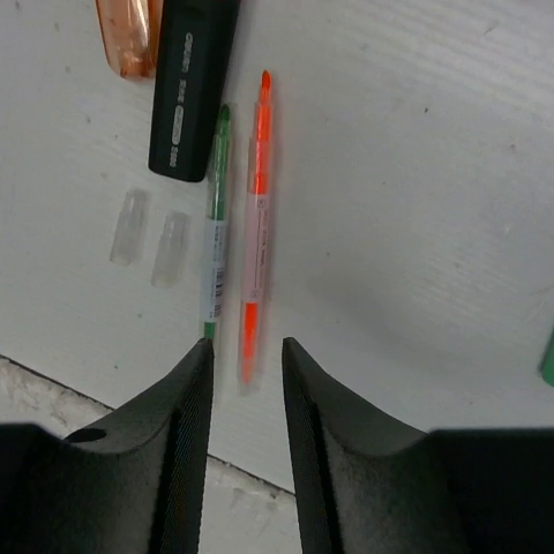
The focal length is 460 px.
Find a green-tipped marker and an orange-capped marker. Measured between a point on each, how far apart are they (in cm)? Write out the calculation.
Green-tipped marker: pixel (216, 224), depth ≈ 19.2 cm
Orange-capped marker: pixel (257, 204), depth ≈ 18.7 cm
Offset in the image plane ≈ 1.9 cm
Depth offset = 19.2 − 18.7 = 0.5 cm
Distance = √(offset in the image plane² + depth offset²) = √(1.9² + 0.5²) = 2.0 cm
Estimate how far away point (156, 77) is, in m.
0.170
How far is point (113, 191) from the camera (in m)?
0.202
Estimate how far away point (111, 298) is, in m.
0.223
